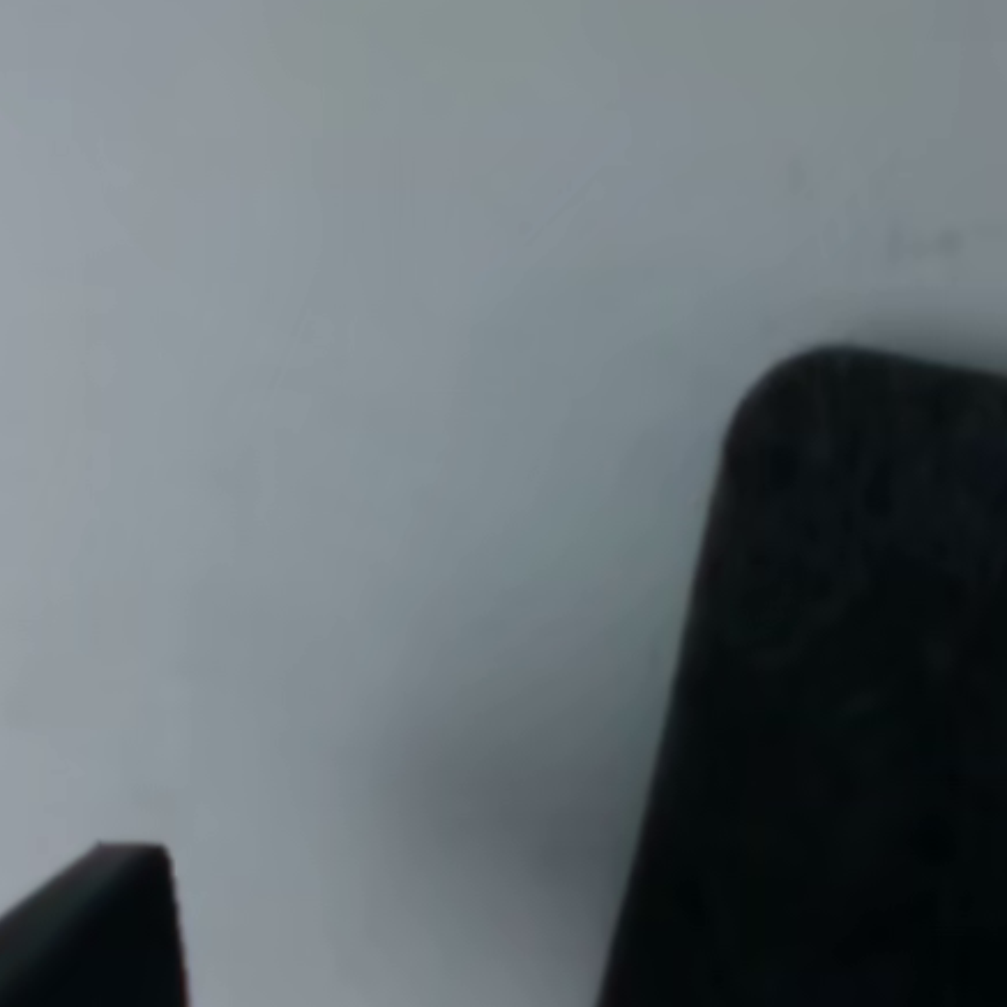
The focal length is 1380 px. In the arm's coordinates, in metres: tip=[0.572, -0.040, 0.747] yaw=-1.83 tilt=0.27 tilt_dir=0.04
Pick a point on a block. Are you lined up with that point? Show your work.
Block: at (964, 729)
Going straight down, the gripper lands at: (666, 910)
Offset right in the image ≈ 0.025 m
Offset up in the image ≈ 0.017 m
Image right, in the arm's axes = (cos(yaw), sin(yaw)) = (cos(-1.83), sin(-1.83)) = (-0.256, -0.967)
Image up, in the arm's axes = (-sin(yaw), cos(yaw)) = (0.967, -0.256)
Move = offset right · image right + offset up · image up = 0.025 · (-0.256, -0.967) + 0.017 · (0.967, -0.256) = (0.010, -0.029) m
Target = tip + move = (0.572, -0.040) + (0.010, -0.029) = (0.582, -0.069) m
Length of the move = √(0.010² + (-0.029)²) = 0.031 m
Lined up (within 0.02 m)? 0.031 ≥ 0.02, so no
